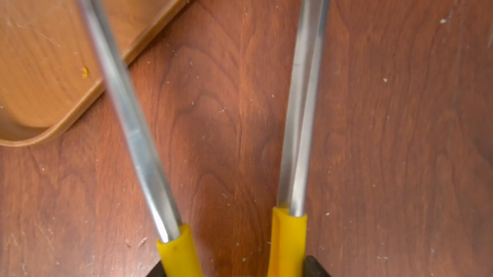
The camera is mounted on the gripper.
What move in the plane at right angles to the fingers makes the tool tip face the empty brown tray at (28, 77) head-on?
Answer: Left: 0.127 meters and up: 0.076 meters
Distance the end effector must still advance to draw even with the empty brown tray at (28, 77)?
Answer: 0.062 meters
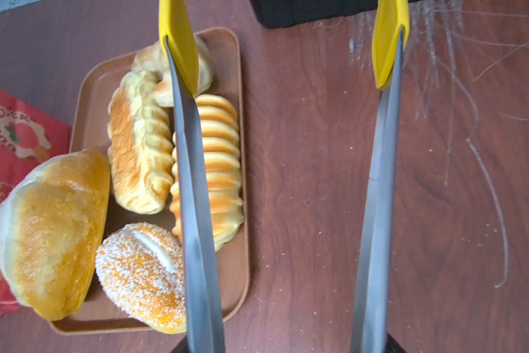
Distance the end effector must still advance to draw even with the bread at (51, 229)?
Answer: 0.096 meters
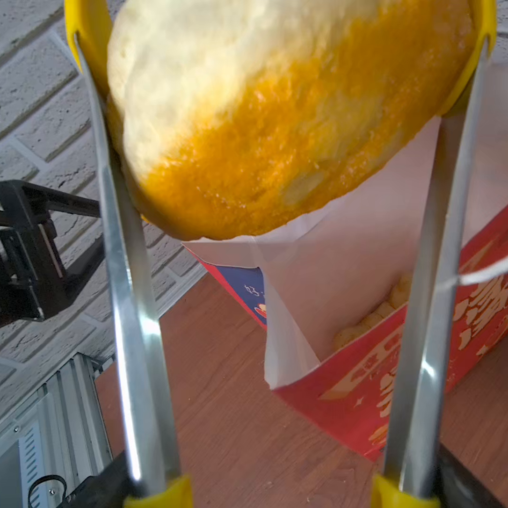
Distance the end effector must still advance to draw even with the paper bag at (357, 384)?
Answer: 0.051 meters
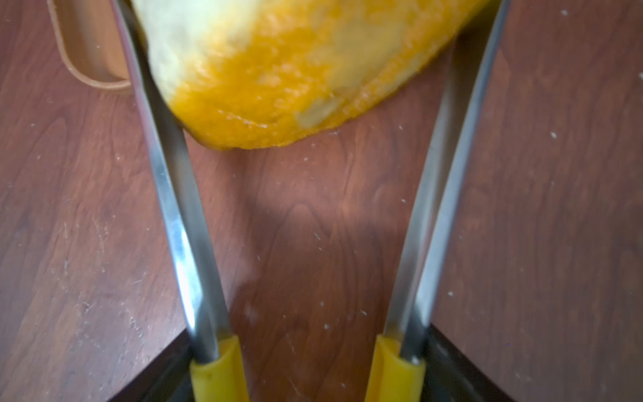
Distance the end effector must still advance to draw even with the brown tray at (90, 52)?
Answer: 0.082 meters
